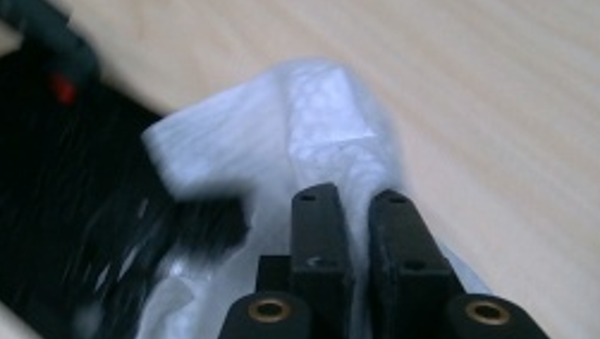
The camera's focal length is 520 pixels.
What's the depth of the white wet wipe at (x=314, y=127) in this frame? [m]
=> approximately 0.106m
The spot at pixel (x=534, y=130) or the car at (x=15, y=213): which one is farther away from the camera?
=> the spot at pixel (x=534, y=130)
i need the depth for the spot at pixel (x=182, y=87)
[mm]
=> approximately 198mm
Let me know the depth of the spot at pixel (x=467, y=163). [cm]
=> approximately 18.3cm
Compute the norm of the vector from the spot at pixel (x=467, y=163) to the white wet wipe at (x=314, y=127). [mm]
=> approximately 95mm
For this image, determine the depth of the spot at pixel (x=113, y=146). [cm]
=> approximately 14.9cm
